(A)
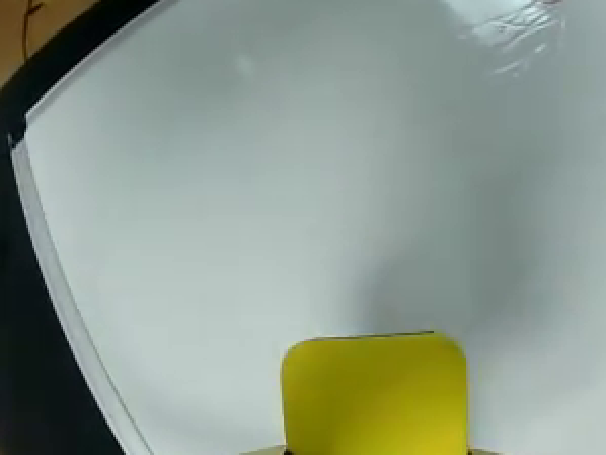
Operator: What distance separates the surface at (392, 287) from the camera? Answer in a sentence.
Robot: I'd estimate 0.197 metres.
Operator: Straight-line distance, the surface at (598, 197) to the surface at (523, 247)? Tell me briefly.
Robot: Around 0.053 metres.
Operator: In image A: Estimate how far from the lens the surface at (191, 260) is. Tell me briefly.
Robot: Around 0.222 metres.
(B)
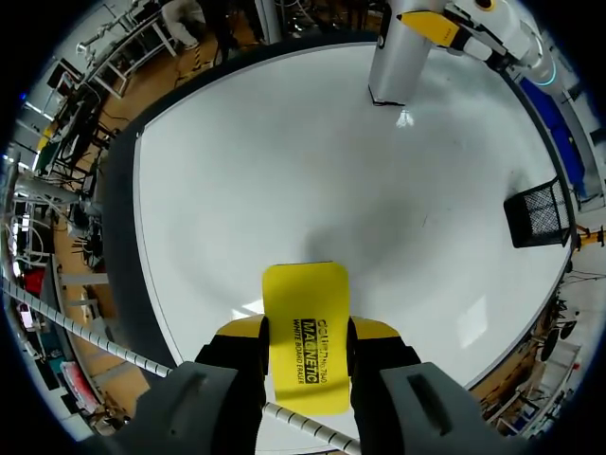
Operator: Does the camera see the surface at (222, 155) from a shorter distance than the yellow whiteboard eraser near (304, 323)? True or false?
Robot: false
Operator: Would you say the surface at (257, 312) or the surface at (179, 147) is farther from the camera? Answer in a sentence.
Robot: I'd go with the surface at (179, 147).
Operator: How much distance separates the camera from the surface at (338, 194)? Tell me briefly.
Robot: Looks like 0.194 metres.
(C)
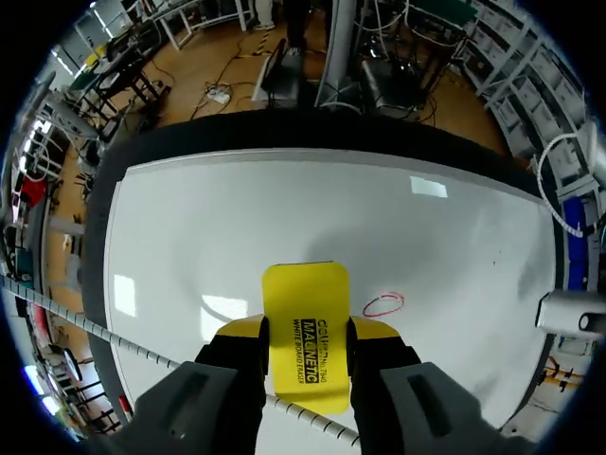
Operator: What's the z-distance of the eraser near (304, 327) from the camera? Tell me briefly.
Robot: Somewhere near 0.098 metres.
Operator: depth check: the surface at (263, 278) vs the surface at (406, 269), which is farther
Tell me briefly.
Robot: The surface at (406, 269), I'd say.
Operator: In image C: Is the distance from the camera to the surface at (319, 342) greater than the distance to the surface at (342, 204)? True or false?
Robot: false
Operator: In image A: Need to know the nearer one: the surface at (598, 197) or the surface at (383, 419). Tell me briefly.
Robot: Closer: the surface at (383, 419)
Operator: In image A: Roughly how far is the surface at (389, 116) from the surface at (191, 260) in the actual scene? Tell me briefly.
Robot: 0.128 metres or so.
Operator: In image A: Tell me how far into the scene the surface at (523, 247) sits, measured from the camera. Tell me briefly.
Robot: Roughly 0.188 metres from the viewpoint.
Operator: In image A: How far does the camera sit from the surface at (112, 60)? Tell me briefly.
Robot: About 0.271 metres.
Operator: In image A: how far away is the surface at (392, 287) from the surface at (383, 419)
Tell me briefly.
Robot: Best guess: 0.109 metres.
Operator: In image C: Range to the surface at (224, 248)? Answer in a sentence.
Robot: I'd say 0.183 metres.
